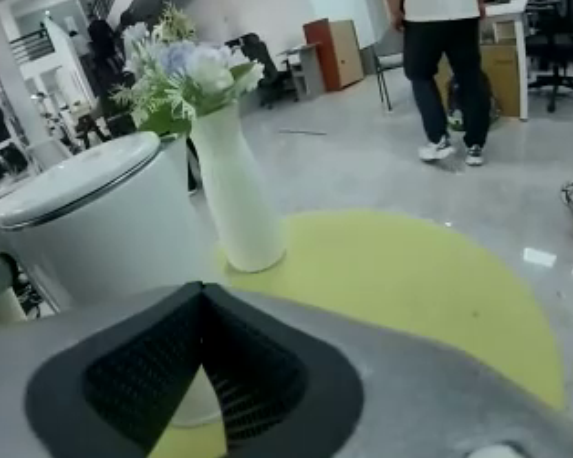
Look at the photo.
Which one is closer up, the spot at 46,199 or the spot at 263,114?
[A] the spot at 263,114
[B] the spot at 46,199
B
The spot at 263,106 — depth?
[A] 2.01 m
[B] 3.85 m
B
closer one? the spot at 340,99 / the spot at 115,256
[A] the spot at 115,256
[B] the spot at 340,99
A
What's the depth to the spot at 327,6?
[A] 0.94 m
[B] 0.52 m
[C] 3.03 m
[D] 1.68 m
C
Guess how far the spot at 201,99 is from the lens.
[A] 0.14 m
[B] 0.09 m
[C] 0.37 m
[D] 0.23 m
D
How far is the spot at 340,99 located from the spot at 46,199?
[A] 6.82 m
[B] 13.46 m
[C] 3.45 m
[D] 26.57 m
C
